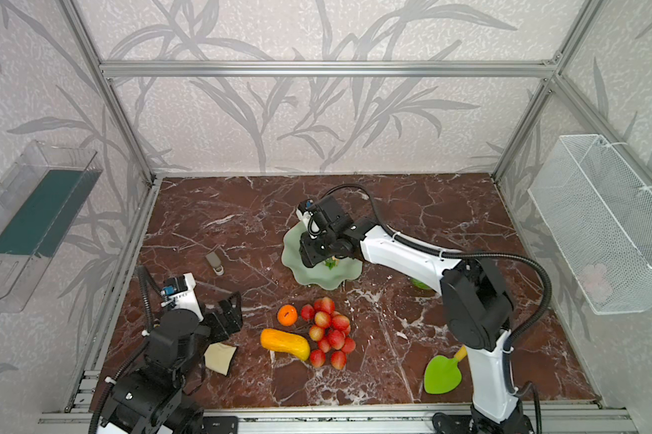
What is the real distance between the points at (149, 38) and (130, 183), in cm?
47.3
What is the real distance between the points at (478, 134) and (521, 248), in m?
0.377
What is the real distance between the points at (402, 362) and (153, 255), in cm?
72.0
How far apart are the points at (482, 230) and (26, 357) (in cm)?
117.5
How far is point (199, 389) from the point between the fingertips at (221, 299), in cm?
18.4
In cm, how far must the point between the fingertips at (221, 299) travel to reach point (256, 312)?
19.1
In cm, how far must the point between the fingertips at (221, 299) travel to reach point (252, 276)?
23.6
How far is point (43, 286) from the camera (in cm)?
79.5
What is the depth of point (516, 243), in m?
1.076
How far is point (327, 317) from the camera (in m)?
0.830
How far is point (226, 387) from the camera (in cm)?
82.1
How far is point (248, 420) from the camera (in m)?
0.785
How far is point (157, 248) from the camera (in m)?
1.055
